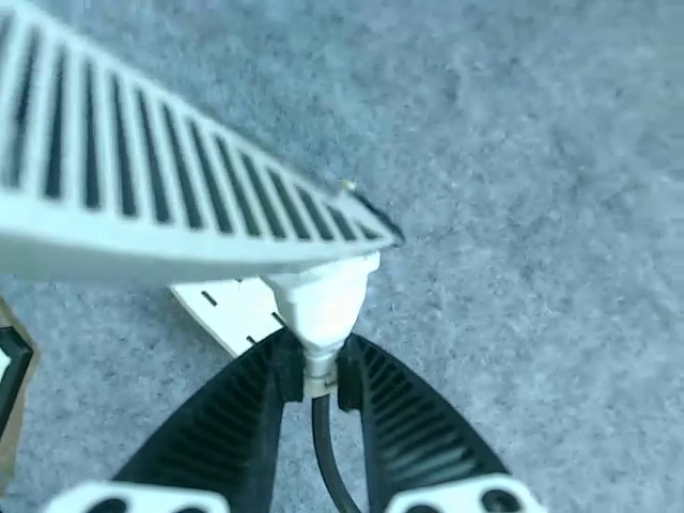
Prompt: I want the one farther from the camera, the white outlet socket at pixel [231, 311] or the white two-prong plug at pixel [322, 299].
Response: the white outlet socket

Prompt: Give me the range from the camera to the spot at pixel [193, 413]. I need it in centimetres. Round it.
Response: ~9 centimetres

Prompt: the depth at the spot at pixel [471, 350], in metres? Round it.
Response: ~0.19 metres

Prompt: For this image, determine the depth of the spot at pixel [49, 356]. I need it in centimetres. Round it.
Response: ~18 centimetres

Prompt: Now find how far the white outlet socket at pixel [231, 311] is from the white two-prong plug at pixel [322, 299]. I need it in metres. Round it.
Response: ~0.07 metres

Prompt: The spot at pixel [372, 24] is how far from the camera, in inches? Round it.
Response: ~7 inches

